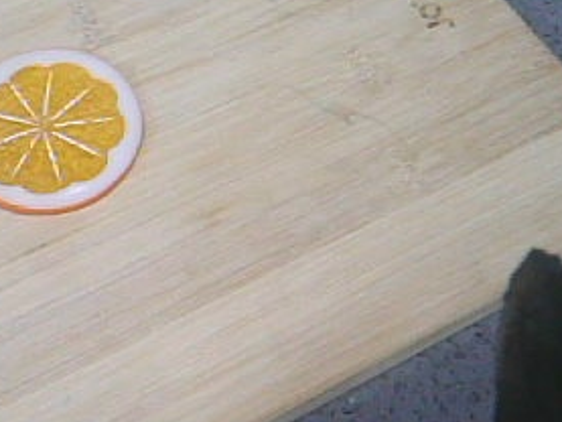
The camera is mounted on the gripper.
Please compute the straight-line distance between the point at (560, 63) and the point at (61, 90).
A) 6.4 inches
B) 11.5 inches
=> A)
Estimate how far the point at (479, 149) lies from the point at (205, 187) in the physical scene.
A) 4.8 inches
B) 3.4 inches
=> B)
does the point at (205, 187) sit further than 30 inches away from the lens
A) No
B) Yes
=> A)
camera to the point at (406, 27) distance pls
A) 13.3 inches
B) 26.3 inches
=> A)
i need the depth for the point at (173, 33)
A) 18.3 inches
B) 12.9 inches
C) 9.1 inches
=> B)
